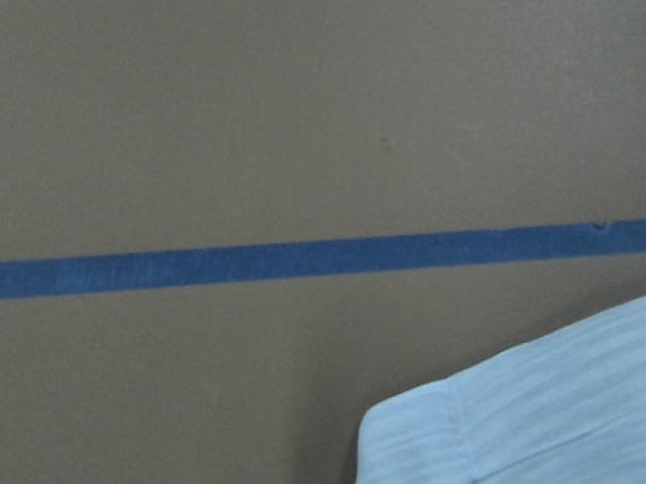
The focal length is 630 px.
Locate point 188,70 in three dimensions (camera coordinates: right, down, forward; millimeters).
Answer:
(-39, -50, 184)

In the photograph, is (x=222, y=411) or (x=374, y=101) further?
(x=374, y=101)

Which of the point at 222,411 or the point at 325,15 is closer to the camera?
the point at 222,411

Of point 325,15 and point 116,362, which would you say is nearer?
point 116,362

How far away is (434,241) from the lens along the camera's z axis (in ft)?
0.58

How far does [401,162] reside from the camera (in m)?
0.18

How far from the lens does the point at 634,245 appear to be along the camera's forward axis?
18.1cm

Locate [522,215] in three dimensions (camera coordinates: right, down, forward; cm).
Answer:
(5.8, -0.8, 18.1)

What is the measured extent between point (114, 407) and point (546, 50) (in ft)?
0.53

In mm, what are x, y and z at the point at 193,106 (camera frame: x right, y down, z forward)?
(-37, -39, 182)

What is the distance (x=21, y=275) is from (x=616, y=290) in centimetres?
16.3

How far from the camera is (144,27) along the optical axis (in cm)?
18.6

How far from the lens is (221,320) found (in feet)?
0.56

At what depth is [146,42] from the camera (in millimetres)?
185

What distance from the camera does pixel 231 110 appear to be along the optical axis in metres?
0.18

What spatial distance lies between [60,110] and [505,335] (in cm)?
13.8

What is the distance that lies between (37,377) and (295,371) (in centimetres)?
6.5

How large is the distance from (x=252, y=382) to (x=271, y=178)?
5.6 centimetres

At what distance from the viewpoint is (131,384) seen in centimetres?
16.5

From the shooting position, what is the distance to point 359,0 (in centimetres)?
19.2

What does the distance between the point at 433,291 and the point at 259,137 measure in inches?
2.58
